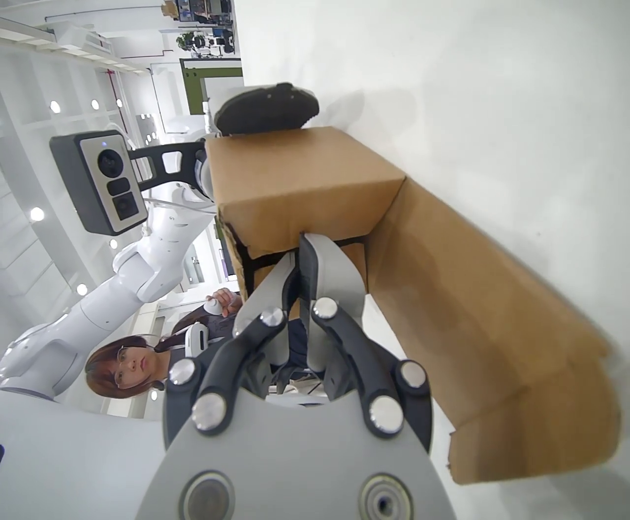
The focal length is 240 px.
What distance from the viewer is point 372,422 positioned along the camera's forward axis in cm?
5.3

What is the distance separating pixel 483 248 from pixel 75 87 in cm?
745.4

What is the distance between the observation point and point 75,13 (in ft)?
11.909

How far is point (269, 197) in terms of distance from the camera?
0.093 metres

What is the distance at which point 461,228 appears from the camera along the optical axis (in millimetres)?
77

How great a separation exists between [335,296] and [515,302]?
5.6 cm

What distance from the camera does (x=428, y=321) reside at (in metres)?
0.099

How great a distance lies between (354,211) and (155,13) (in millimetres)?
6481

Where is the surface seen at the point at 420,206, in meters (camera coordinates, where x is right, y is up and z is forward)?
(0.046, 0.017, 0.093)

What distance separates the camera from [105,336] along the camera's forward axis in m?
0.456

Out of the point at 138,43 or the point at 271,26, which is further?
the point at 138,43

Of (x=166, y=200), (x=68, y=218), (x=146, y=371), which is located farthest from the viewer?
(x=68, y=218)

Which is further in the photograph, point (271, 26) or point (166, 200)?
point (166, 200)

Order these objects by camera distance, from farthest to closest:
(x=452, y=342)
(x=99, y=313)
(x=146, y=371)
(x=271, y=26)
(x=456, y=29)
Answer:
1. (x=146, y=371)
2. (x=99, y=313)
3. (x=271, y=26)
4. (x=452, y=342)
5. (x=456, y=29)

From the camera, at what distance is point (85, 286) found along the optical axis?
4618mm

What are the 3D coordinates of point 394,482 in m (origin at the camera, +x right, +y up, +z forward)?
(0.018, -0.048, 0.044)

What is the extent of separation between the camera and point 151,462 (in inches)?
11.82

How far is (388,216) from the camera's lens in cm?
11.5

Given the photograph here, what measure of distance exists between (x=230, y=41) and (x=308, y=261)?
5771 millimetres

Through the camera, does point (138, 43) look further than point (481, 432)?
Yes

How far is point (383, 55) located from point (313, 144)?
0.050 m

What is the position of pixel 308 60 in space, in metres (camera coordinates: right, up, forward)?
(0.001, 0.140, 0.171)
